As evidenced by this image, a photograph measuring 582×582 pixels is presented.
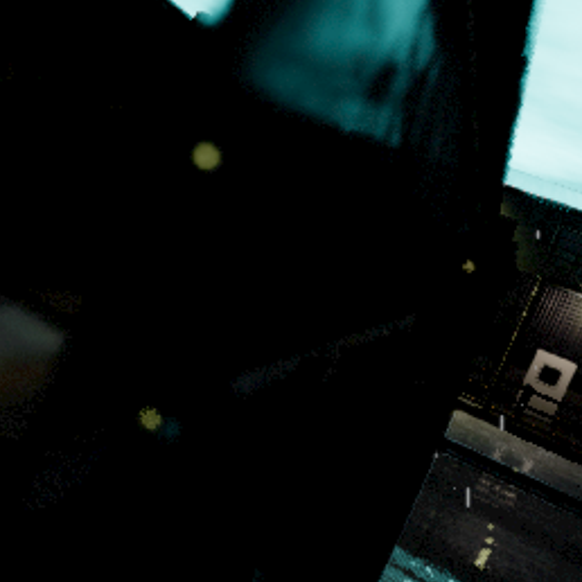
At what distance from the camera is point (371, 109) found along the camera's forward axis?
8.1 inches

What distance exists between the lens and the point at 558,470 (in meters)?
21.5

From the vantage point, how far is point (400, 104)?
0.24 meters

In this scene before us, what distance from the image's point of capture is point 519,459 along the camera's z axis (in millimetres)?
20865

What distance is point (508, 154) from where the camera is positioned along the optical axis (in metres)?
0.58

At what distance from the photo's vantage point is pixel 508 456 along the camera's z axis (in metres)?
20.5

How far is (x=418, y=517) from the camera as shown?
13.4 m

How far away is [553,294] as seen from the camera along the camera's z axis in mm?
28844

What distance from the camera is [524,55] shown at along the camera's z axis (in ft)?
1.09
